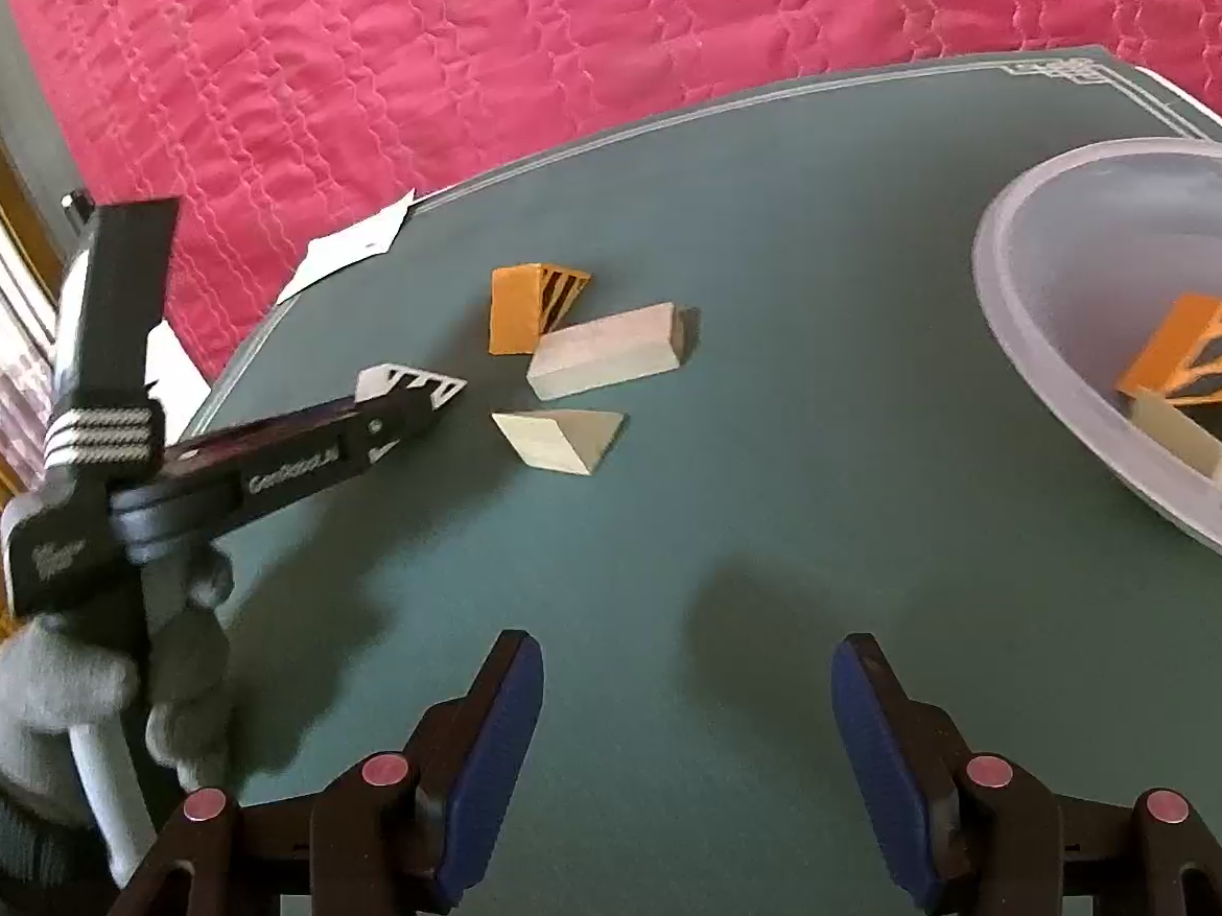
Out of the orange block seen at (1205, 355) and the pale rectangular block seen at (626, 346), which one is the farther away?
The pale rectangular block.

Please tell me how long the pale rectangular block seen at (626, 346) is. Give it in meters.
About 0.063 m.

